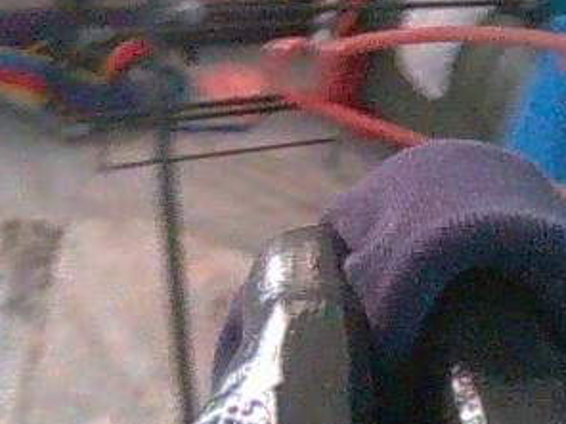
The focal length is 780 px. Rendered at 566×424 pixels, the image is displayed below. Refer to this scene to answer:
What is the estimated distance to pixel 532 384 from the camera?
0.06m

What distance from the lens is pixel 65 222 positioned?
126.9cm

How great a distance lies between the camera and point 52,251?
3.983 feet

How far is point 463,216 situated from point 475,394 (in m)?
0.02

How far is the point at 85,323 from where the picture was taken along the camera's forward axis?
1.11 metres

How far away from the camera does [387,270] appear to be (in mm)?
70

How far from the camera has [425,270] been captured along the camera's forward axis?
0.222 feet

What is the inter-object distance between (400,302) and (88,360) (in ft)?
3.44

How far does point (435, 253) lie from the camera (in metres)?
0.07

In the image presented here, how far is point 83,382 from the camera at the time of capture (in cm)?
103.3

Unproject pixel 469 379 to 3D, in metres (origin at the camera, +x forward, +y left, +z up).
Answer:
(0.061, -0.015, -0.013)

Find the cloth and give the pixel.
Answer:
[475,197]

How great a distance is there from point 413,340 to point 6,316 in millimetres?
1114

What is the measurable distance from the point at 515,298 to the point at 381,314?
0.01m

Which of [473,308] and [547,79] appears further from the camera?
[547,79]

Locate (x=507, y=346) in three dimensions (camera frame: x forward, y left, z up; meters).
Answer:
(0.063, -0.019, -0.011)

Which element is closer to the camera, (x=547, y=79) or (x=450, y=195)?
(x=450, y=195)
